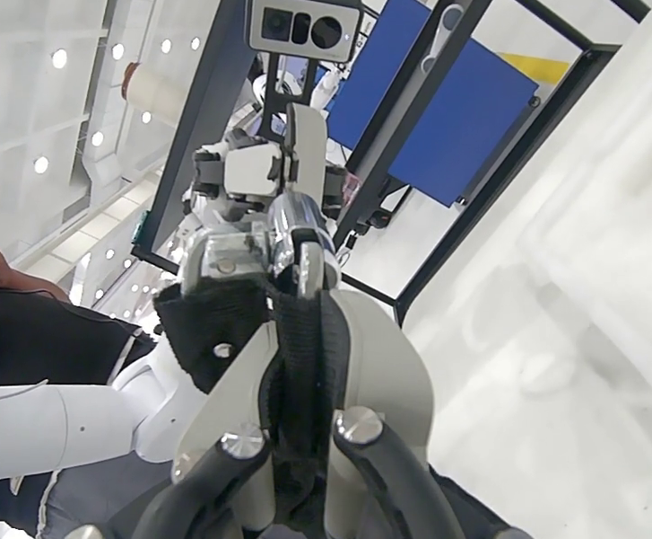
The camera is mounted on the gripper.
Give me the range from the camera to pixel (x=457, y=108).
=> 1.43 m from the camera.
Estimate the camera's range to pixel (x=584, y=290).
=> It's 0.34 m away.
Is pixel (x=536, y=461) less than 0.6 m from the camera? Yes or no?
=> Yes.
